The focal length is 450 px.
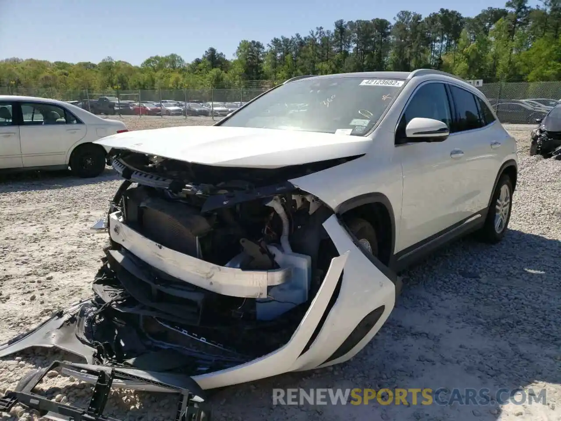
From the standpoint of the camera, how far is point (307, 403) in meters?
2.65

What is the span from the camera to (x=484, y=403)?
2672mm

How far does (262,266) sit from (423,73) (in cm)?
259

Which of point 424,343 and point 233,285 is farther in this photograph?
point 424,343

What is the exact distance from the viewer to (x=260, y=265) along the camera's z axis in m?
2.49

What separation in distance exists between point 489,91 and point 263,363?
3028 centimetres

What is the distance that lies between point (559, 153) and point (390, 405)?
11.7 m

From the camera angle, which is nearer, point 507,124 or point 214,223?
point 214,223

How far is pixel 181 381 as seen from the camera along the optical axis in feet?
7.69

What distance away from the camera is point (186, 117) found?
36562 mm

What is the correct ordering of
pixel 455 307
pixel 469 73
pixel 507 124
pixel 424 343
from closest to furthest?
pixel 424 343 → pixel 455 307 → pixel 507 124 → pixel 469 73

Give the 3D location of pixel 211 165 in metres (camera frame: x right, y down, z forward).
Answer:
(-0.36, -0.24, 2.37)

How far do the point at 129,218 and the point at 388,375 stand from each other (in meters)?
2.00

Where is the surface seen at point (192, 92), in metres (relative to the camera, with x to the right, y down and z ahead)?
(-7.36, -9.85, 37.72)

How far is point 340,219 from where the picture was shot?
262 centimetres

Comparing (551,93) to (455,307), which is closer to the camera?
(455,307)

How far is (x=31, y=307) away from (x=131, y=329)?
1.51 m

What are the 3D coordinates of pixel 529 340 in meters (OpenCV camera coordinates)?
(1.85, 0.96, 3.36)

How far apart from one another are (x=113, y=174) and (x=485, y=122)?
788cm

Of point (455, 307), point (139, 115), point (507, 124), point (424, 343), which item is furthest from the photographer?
point (139, 115)

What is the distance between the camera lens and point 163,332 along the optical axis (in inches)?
109

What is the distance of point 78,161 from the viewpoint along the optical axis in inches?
375

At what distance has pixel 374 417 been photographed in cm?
254
